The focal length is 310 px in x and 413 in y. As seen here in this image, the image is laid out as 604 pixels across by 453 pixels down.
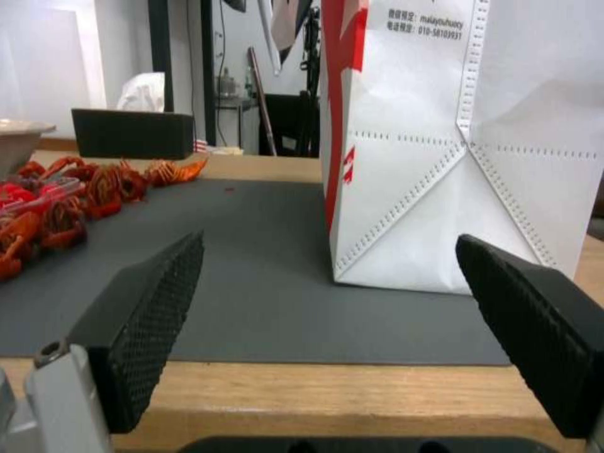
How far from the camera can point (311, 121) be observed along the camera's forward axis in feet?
7.391

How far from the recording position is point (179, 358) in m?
0.183

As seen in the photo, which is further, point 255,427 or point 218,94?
point 218,94

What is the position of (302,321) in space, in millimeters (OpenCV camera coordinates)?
(-1, 50, 215)

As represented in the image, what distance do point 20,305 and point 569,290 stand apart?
1.050ft

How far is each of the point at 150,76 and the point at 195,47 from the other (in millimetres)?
525

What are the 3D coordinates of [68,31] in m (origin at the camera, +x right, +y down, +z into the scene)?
(-0.529, -0.332, 0.676)

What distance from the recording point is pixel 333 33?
0.880ft

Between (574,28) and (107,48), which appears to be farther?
(107,48)

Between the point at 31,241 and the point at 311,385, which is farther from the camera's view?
the point at 31,241

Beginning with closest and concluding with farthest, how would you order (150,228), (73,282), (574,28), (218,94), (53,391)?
(53,391)
(574,28)
(73,282)
(150,228)
(218,94)

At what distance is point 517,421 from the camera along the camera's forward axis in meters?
0.158

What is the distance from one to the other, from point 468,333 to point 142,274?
208mm

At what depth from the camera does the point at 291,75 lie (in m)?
2.725

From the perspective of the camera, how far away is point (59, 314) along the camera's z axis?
21.7 centimetres

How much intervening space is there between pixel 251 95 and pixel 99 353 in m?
2.604

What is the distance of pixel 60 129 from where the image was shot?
73.6cm

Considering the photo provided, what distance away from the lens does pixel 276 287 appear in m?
0.251

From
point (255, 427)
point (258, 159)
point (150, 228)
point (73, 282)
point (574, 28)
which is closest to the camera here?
point (255, 427)

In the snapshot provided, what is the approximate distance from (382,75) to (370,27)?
0.026 meters

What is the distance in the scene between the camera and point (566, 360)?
2.90 inches

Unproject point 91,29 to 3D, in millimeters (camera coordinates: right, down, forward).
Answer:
(-496, -348, 701)

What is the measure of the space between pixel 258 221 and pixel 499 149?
0.258 meters
